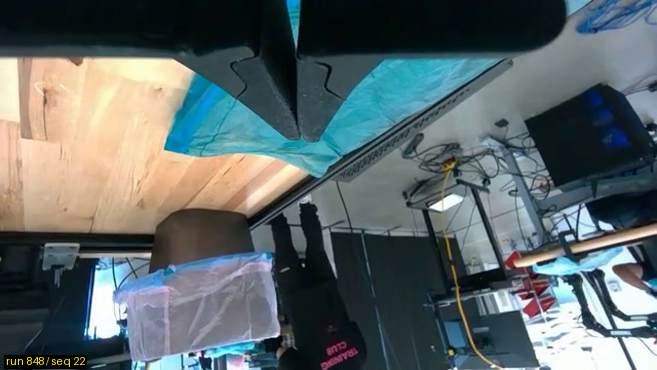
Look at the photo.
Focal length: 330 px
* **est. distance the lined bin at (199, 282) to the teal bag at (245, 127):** 12.4 inches
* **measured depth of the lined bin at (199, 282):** 21.2 inches
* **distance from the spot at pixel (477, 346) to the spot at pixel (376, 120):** 98.9 inches
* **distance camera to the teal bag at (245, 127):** 13.7 inches
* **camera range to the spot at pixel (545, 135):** 83.8 inches
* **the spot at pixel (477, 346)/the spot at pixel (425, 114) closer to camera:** The spot at pixel (425, 114)
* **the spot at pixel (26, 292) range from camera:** 21.9 inches
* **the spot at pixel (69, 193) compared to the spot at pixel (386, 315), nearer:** The spot at pixel (69, 193)
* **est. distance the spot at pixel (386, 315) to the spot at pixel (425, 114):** 130.2 inches
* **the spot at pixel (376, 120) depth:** 15.4 inches
